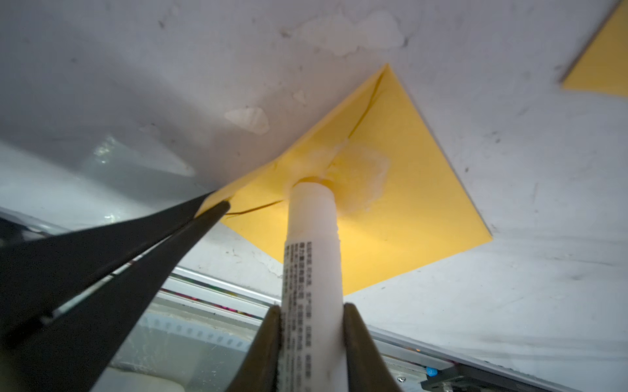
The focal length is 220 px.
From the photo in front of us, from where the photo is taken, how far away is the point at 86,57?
8.1cm

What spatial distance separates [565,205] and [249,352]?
0.490ft

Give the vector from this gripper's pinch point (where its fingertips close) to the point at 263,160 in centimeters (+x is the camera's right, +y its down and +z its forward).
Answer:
(-2.2, -6.4, 0.7)

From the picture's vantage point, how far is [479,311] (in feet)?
0.551

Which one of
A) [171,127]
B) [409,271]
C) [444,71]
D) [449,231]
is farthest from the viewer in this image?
[409,271]

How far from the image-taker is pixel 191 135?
9.7 centimetres

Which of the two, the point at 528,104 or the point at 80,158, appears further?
the point at 80,158

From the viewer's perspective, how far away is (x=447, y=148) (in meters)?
0.091

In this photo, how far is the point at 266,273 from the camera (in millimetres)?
158

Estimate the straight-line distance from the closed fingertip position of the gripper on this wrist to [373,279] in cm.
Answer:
7.0

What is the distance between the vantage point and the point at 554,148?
0.088 metres

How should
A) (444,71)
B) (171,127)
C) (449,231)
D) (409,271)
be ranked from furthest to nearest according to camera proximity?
(409,271)
(449,231)
(171,127)
(444,71)

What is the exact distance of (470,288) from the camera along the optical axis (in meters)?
0.150

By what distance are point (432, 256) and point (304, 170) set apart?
93 millimetres

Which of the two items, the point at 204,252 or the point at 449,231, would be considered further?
the point at 204,252

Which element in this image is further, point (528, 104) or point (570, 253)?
point (570, 253)

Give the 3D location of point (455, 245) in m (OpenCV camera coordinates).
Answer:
(0.082, 0.029, 0.125)

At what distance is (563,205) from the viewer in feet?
0.342

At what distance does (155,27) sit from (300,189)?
7.5 cm

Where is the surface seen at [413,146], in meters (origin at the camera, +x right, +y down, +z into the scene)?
(0.043, -0.017, 0.091)

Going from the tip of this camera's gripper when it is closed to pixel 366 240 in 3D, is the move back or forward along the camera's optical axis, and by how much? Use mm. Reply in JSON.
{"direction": "forward", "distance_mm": 32}

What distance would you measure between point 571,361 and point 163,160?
1.243 feet

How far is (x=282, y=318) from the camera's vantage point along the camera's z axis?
0.082 m

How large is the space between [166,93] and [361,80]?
0.075m

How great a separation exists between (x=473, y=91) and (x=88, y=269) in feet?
0.444

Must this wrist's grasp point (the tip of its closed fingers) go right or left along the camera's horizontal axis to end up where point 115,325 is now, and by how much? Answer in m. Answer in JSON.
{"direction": "left", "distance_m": 0.058}

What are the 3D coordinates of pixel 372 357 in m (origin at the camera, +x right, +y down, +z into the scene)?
(0.018, 0.045, 0.064)
